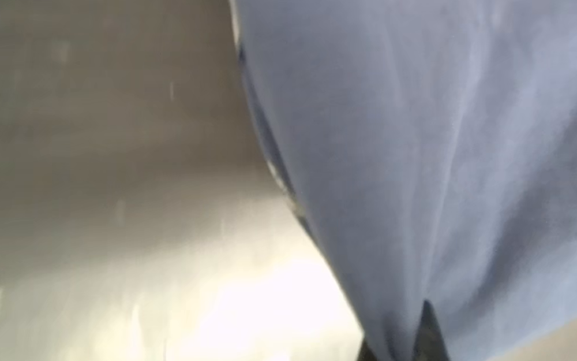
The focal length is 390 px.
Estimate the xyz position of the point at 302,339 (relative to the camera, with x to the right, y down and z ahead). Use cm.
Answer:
(0.8, 5.8, 17.1)

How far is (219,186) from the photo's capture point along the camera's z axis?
151mm

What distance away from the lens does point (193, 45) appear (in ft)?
0.457

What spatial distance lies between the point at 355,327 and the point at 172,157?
98 mm

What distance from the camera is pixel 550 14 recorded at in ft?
0.431

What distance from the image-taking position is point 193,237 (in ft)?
0.504

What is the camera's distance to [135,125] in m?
0.142

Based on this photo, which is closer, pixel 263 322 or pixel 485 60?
pixel 485 60

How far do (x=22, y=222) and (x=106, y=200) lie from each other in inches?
0.80

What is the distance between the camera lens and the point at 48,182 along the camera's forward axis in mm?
141

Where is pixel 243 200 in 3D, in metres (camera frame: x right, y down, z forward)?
(-0.015, 0.006, 0.154)

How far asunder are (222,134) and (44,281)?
0.063 meters

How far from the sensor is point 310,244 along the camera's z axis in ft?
0.537

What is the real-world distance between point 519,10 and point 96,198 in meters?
0.161

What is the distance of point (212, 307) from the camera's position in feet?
0.527

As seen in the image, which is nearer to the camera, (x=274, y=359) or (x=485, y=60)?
(x=485, y=60)

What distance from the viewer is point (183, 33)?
0.138 metres

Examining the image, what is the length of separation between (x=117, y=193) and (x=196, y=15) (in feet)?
0.194

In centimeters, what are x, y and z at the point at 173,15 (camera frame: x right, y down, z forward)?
(-3.7, -5.2, 13.6)

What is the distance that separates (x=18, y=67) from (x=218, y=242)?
0.252 feet

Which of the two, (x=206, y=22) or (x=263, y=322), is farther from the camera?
(x=263, y=322)
